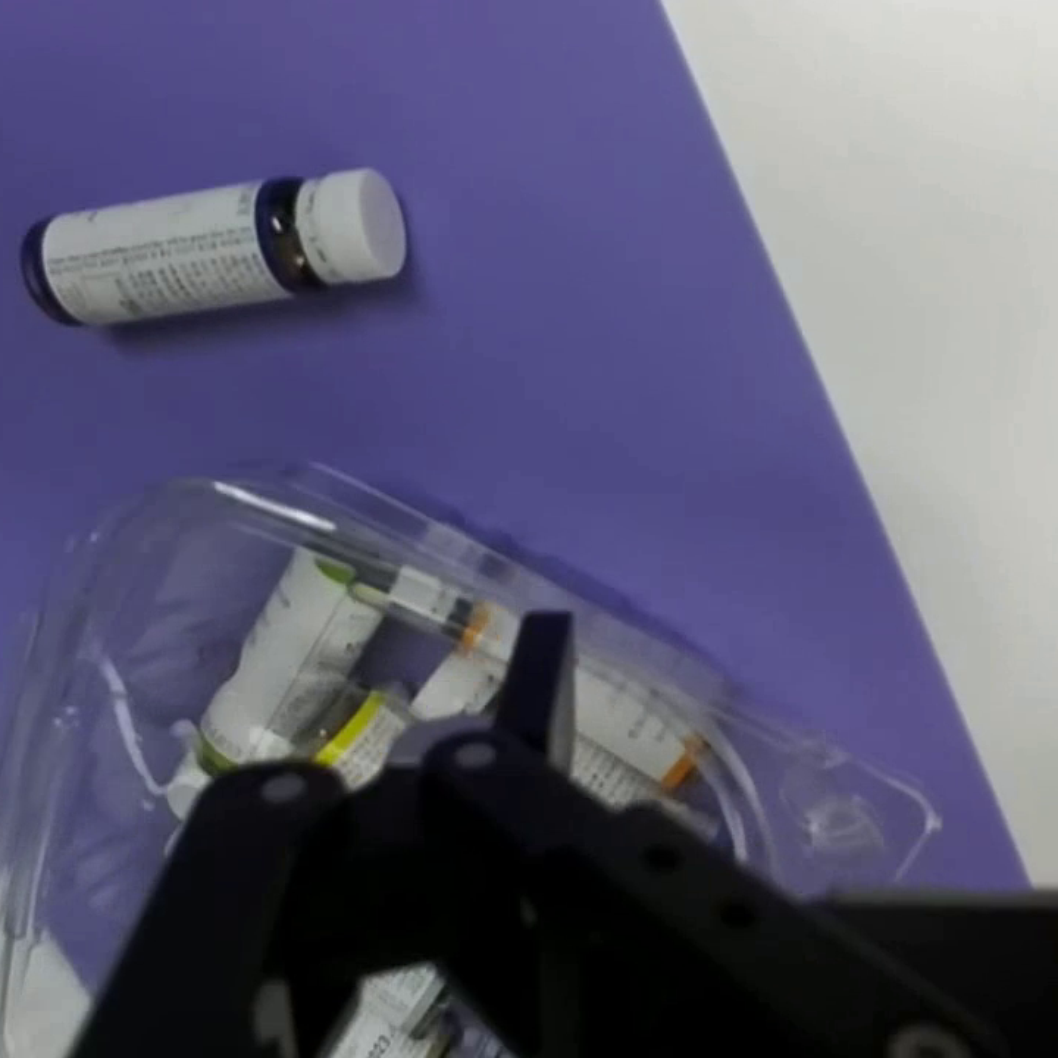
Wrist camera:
Prompt: how far away is the white table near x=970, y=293 from the loose vial near x=178, y=252
Response: 6.4 inches

Prompt: Hey, how wide's the loose vial?
Response: 1.0 inches

Prompt: What size is the loose vial along its longest edge?
Response: 3.2 inches

